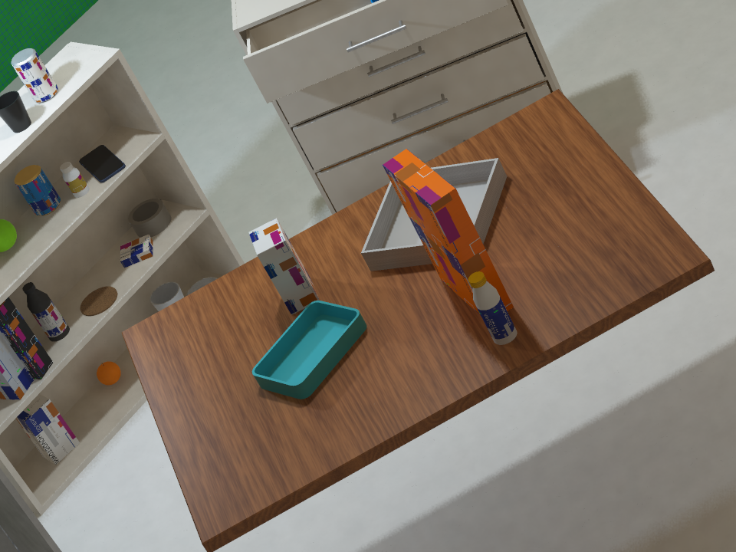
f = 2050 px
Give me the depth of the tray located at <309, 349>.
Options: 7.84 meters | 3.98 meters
3.98 meters
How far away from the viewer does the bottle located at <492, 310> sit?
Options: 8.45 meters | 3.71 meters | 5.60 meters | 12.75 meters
3.71 meters
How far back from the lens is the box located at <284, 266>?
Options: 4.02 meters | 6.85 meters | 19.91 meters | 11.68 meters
4.02 meters
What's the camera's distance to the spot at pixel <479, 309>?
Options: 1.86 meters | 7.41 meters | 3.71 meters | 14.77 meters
3.71 meters
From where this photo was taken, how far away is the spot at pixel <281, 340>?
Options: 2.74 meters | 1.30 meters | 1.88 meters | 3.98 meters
3.98 meters
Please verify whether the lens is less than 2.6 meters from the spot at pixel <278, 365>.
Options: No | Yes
No
